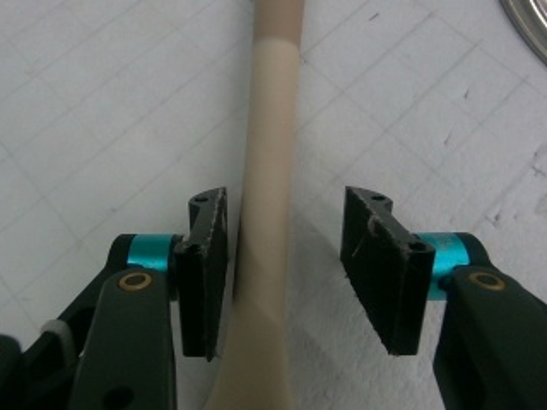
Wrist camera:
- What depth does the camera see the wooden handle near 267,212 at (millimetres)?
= 90
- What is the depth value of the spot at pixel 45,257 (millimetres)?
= 107
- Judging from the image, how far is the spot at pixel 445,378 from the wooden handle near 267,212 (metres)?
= 0.049
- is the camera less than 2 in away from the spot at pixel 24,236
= no
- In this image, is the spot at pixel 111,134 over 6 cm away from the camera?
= yes
